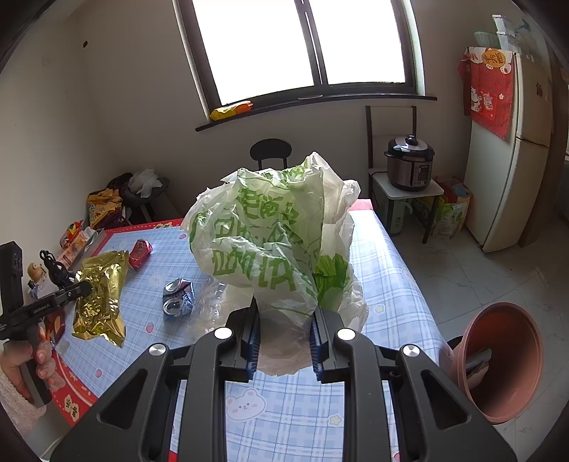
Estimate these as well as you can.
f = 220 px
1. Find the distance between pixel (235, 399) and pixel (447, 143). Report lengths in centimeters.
179.4
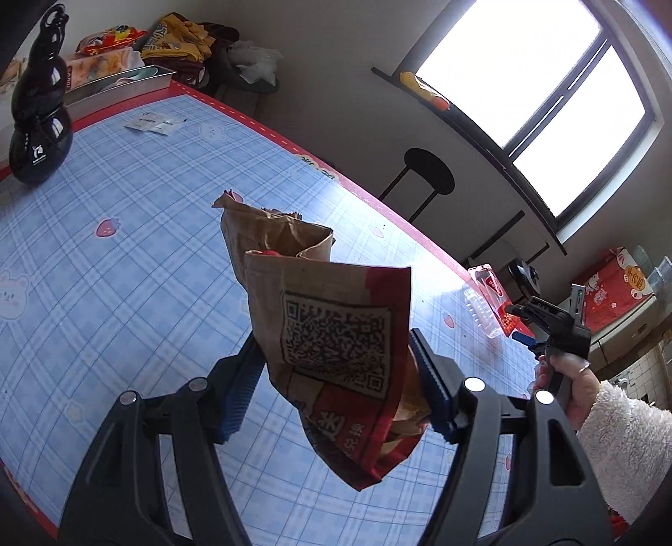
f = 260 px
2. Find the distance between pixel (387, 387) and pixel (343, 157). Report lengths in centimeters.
120.6
